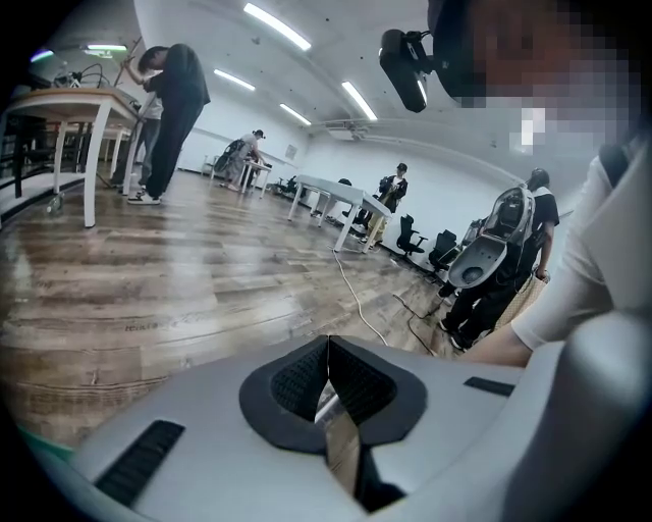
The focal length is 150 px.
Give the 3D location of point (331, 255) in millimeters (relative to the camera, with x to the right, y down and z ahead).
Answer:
(52, -46, 1621)

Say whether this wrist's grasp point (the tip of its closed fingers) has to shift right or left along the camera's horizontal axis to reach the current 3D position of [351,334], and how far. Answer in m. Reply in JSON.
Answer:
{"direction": "right", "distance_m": 0.108}

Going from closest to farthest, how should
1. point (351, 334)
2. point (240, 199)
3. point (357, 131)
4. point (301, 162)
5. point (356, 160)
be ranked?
1. point (351, 334)
2. point (240, 199)
3. point (357, 131)
4. point (356, 160)
5. point (301, 162)

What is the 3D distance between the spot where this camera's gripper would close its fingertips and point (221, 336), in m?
0.481

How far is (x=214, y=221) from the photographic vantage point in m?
1.140

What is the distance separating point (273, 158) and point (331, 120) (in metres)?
2.734

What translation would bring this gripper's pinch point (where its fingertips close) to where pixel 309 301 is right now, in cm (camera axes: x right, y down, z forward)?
(-9.7, 15.9, 65.8)

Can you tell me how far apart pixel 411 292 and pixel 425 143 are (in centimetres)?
362.7

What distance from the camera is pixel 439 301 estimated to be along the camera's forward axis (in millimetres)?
1792

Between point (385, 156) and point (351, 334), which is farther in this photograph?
point (385, 156)

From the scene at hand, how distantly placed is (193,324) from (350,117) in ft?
18.935

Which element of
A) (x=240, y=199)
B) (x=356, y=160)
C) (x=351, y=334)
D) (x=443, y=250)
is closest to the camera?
(x=351, y=334)

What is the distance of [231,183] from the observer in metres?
3.242

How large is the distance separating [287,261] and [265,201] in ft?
9.677

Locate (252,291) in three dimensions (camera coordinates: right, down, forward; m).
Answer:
(-0.337, 0.142, 0.651)

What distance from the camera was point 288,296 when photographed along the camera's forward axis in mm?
735

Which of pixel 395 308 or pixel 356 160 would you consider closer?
pixel 395 308

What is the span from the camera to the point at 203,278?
565mm

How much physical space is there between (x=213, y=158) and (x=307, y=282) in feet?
20.105

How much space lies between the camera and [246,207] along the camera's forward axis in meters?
2.051

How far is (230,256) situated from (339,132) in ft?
18.059

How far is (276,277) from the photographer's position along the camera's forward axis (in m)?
0.832

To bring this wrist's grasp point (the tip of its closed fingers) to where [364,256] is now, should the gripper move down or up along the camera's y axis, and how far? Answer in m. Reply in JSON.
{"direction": "up", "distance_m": 0.103}

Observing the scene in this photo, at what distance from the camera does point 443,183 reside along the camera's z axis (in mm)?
3041

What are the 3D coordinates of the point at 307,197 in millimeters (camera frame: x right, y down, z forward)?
(-803, -2574, 6060)

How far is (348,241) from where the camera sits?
282.6 cm

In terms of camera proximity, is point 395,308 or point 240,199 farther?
point 240,199
